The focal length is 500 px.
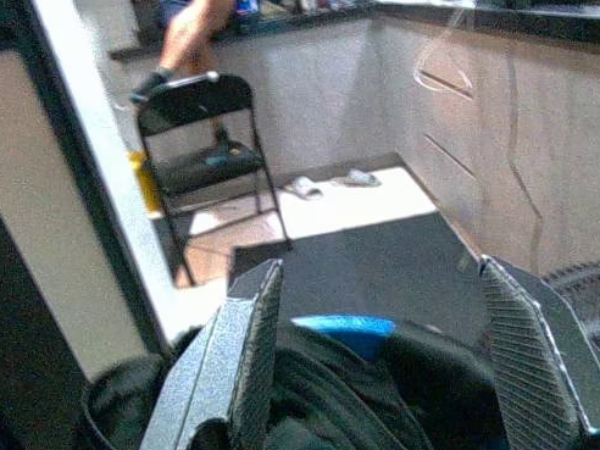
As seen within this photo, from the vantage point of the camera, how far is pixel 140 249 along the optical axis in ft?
3.91

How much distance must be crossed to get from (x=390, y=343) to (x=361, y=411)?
1.90 inches

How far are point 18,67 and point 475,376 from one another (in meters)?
0.93

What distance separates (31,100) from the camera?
3.013 feet

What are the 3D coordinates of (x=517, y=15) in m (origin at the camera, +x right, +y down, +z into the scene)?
(0.473, -0.456, 1.051)

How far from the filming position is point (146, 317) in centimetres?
115.5

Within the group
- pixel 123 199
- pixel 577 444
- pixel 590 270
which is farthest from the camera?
pixel 123 199

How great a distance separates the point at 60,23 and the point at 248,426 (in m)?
1.12

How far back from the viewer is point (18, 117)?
89.7 centimetres

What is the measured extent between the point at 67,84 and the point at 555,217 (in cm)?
103.8

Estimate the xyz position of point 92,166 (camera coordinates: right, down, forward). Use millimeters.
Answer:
(-419, -118, 1016)

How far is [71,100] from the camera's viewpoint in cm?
97.5

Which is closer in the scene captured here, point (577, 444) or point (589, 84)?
point (577, 444)

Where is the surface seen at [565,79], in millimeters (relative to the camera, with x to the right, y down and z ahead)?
(511, -280, 931)

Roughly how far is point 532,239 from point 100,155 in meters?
1.00

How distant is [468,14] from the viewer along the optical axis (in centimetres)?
127.8

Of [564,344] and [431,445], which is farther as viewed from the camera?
[431,445]

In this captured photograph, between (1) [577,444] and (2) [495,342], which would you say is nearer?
(1) [577,444]

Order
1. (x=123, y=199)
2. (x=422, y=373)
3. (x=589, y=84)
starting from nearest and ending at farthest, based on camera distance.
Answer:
(x=422, y=373), (x=589, y=84), (x=123, y=199)

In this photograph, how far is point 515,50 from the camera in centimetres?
110.0

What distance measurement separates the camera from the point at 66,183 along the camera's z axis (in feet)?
3.21

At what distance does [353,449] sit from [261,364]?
264 mm

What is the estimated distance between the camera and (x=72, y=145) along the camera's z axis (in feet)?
3.22
